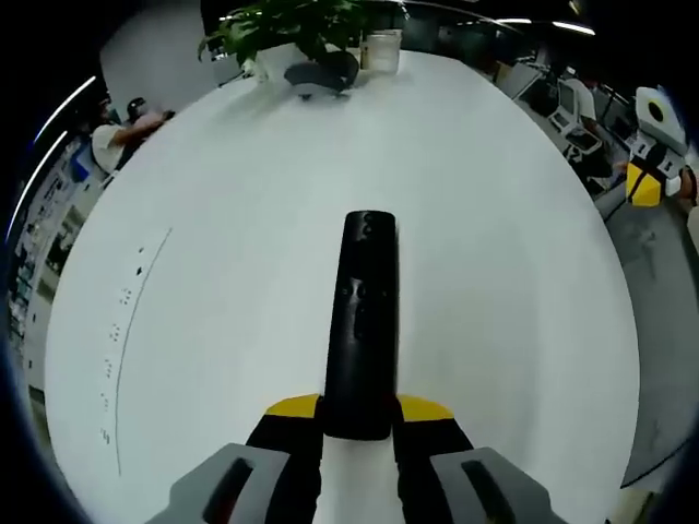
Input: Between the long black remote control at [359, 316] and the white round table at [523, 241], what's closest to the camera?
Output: the long black remote control
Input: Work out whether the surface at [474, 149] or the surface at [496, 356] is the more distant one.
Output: the surface at [474, 149]
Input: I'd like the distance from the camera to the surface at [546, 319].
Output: 14.4 cm
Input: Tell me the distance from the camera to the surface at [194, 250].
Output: 18.2 cm
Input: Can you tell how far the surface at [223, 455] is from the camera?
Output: 4.7 cm
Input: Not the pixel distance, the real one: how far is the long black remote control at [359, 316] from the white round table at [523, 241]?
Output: 17.2 cm
